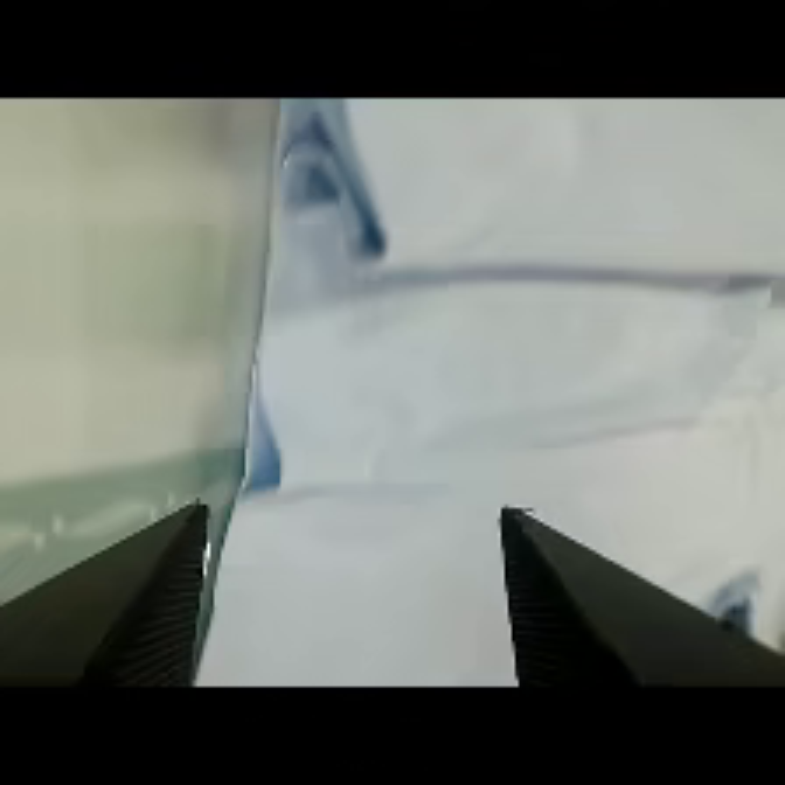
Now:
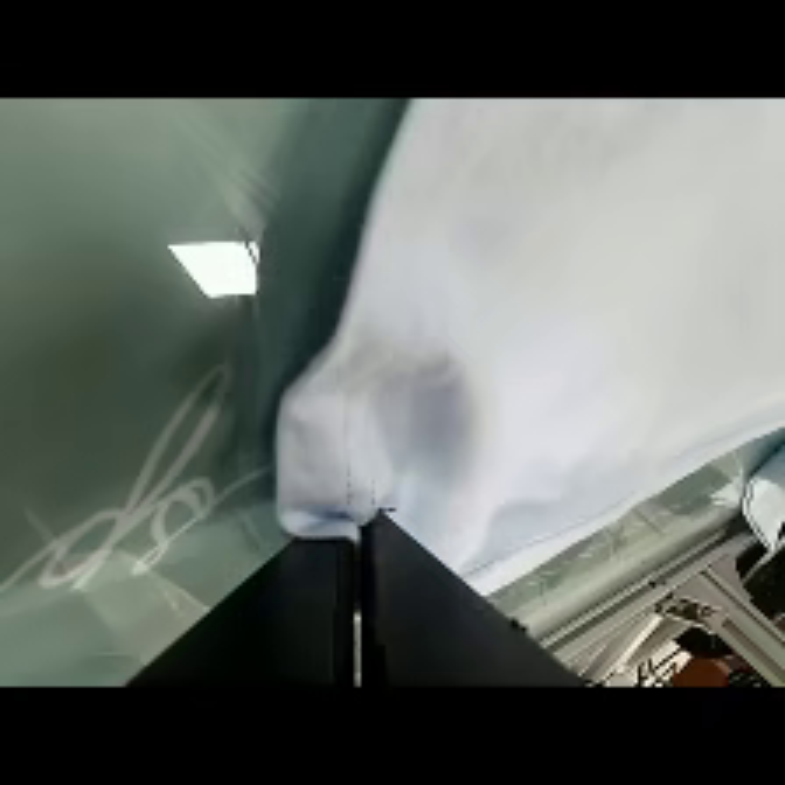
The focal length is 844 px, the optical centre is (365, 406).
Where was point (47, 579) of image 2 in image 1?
out of view
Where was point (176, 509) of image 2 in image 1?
out of view
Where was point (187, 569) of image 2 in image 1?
out of view
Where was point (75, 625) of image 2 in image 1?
out of view
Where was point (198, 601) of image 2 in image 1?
out of view
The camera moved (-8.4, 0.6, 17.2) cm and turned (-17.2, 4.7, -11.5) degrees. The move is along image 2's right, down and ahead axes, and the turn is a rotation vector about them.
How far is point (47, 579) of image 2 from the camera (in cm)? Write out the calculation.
Same point in image 1: out of view, so can't triangulate
Estimated depth: about 13.8 cm
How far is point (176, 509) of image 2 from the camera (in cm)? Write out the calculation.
Same point in image 1: out of view, so can't triangulate
Estimated depth: about 14.6 cm
